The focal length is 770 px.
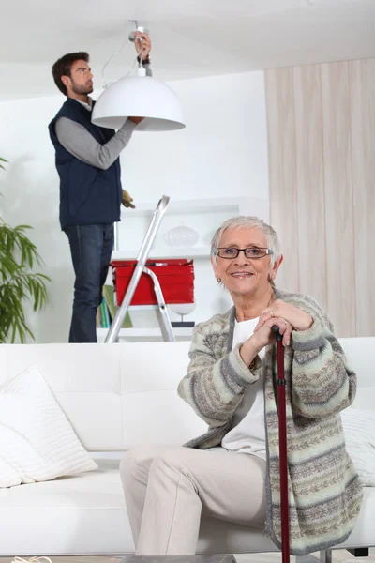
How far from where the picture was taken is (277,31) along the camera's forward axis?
475 centimetres

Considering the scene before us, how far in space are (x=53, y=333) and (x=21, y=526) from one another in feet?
13.3

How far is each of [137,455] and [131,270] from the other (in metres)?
2.51

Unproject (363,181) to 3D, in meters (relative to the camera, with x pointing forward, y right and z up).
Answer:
(5.51, 1.26, 0.72)

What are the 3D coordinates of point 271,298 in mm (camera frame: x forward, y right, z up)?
(2061, 225, -46)

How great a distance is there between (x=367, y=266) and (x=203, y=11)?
216 cm

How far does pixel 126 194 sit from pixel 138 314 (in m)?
0.96

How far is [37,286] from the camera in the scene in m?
6.00

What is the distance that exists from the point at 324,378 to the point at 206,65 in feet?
13.5

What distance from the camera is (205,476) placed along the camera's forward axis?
1.79 meters

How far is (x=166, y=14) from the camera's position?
4.45 m

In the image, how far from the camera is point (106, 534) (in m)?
2.08

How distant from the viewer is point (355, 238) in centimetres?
551

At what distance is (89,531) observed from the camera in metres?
2.08

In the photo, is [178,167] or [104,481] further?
[178,167]

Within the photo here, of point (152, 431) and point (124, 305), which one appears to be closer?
point (152, 431)

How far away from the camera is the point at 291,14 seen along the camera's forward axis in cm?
446

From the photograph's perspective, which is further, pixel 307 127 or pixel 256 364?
pixel 307 127

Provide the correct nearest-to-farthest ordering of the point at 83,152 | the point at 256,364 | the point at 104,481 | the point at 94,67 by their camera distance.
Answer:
the point at 256,364 < the point at 104,481 < the point at 83,152 < the point at 94,67

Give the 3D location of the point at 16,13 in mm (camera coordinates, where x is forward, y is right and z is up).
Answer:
(4367, -972, 1521)

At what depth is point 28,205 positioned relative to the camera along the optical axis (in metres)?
6.20

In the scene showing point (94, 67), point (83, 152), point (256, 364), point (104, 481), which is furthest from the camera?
point (94, 67)

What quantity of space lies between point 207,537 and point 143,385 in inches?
30.7
